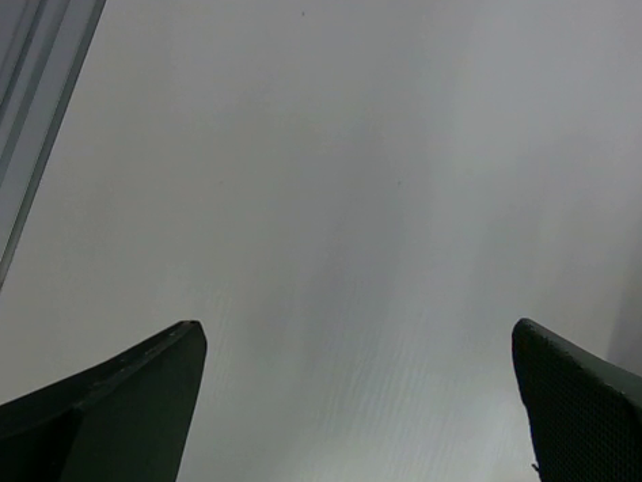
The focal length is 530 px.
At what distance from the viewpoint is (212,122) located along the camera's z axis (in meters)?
0.42

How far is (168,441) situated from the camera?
124 mm

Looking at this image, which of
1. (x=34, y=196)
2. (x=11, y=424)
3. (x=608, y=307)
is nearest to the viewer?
(x=11, y=424)

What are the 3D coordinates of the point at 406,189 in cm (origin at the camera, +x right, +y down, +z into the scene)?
(6.5, -3.9, 40.3)

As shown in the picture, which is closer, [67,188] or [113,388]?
[113,388]

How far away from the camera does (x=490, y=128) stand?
406 millimetres

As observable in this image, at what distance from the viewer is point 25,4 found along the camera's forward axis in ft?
1.53

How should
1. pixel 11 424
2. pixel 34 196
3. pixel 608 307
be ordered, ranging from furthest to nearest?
pixel 34 196 → pixel 608 307 → pixel 11 424

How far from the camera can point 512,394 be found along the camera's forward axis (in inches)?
14.80

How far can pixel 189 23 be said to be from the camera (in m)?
0.43

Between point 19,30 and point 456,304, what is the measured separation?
424 mm

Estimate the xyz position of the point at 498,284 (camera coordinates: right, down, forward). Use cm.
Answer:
(13.3, 3.2, 38.8)

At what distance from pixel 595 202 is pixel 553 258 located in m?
0.06

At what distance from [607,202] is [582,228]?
0.03 m

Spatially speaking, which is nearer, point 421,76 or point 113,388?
point 113,388

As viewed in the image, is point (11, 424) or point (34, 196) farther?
point (34, 196)

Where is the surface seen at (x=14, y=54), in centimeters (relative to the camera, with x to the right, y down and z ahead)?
(-25.4, -15.4, 45.8)

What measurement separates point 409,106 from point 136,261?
9.43 inches

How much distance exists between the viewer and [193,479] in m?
0.38

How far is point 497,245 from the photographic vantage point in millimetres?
392

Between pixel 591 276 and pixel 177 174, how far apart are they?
0.32 m

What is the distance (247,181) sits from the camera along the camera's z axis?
0.41 m

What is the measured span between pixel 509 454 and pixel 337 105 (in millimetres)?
291
